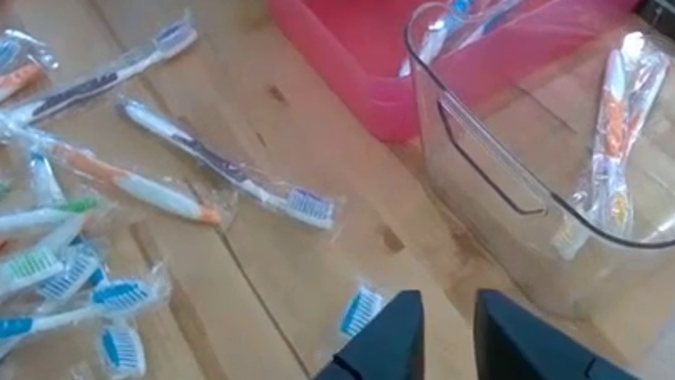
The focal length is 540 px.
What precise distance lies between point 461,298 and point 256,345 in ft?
0.378

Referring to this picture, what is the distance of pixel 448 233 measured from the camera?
0.323 m

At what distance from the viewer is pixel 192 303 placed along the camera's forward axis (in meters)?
0.315

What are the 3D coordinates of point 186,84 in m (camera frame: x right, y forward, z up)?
(-0.107, 0.416, 0.075)

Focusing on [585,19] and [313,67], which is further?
[313,67]

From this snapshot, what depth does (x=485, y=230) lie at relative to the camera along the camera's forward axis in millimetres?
321

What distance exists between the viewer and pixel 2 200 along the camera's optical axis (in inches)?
14.49

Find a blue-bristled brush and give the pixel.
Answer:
(361, 312)

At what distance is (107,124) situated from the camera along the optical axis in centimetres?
39.8

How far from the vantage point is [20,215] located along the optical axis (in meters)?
0.344

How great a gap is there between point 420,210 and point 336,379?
271mm

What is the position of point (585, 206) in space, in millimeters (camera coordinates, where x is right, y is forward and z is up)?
(147, 308, -10)

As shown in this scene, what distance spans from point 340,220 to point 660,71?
0.815 feet

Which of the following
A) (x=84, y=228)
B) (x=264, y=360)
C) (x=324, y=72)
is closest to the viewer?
(x=264, y=360)

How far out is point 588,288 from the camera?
29.2cm

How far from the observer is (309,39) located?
1.228 ft

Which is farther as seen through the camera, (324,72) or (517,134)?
(324,72)

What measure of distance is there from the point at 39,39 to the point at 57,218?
188 mm
